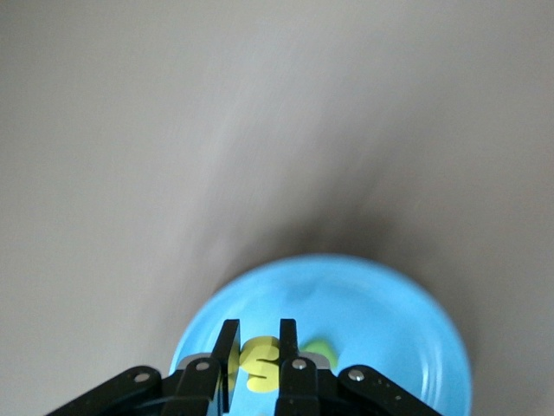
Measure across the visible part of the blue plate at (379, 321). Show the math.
Physical span ~ 16.4 cm
Edge pixels: (203, 306), (463, 346)
Span in the image = sqrt((463 - 203)**2 + (346 - 306)**2) = 263 px
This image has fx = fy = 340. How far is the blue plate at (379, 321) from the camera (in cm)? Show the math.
Distance from the camera = focal length * physical span / span in the image = 340 * 16.4 / 263 = 21.2 cm
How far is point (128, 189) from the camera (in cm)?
22.2
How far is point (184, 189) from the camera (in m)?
0.222
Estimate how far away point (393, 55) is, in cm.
21.0
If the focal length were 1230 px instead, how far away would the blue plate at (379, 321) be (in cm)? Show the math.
Distance from the camera = focal length * physical span / span in the image = 1230 * 16.4 / 263 = 76.7 cm
